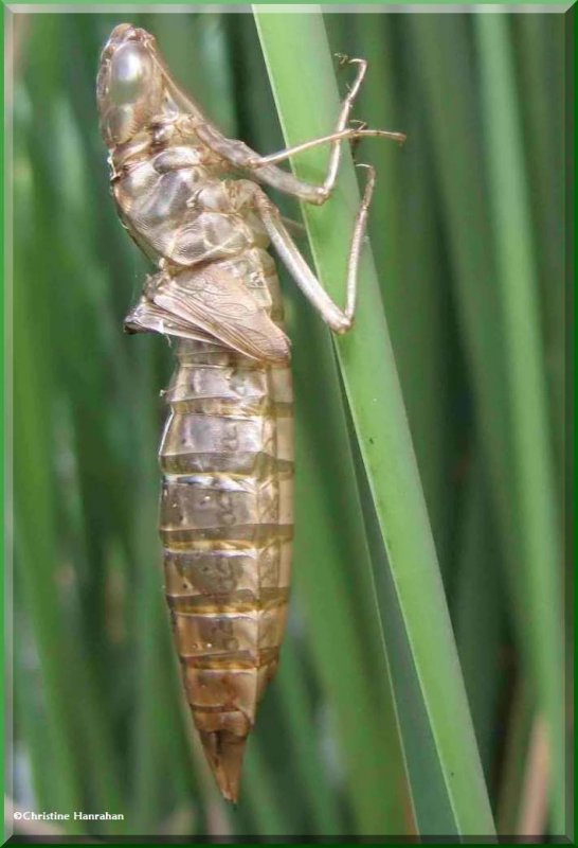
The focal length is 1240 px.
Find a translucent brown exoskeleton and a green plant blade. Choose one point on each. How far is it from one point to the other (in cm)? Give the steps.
Translucent brown exoskeleton: pixel (219, 369), depth ≈ 7.8 cm
Green plant blade: pixel (382, 414), depth ≈ 6.3 cm
Gap in the image plane ≈ 1.0 cm
Depth gap = 7.8 - 6.3 = 1.5 cm
Distance = sqrt(gap in the image plane^2 + depth gap^2) = sqrt(1.0^2 + 1.5^2) = 1.8 cm
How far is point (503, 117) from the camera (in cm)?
7.4
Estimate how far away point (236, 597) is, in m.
0.075
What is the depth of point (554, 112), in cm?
8.4
